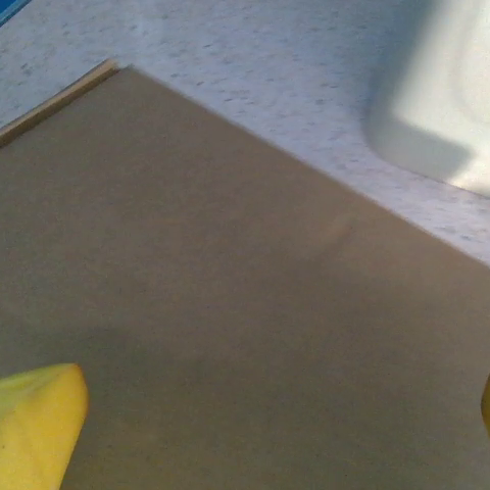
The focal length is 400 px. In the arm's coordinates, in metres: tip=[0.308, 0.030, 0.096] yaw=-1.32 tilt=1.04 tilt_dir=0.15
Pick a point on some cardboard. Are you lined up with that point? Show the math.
Cardboard: at (270, 334)
Going straight down, the gripper lands at: (267, 410)
Gap right in the picture ≈ 0.000 m
Gap up in the picture ≈ 0.023 m
Picture right, in the arm's axes = (cos(yaw), sin(yaw)) = (cos(-1.32), sin(-1.32)) = (0.248, -0.969)
Picture up, in the arm's axes = (-sin(yaw), cos(yaw)) = (0.969, 0.248)
Move = gap right * picture right + gap up * picture up = 0.000 * (0.248, -0.969) + 0.023 * (0.969, 0.248) = (0.022, 0.006) m
New position = tip + move = (0.308, 0.030) + (0.022, 0.006) = (0.330, 0.036) m
Distance to move = sqrt(0.022^2 + 0.006^2) = 0.023 m
Lined up (within 0.02 m)? 0.023 >= 0.02, so no
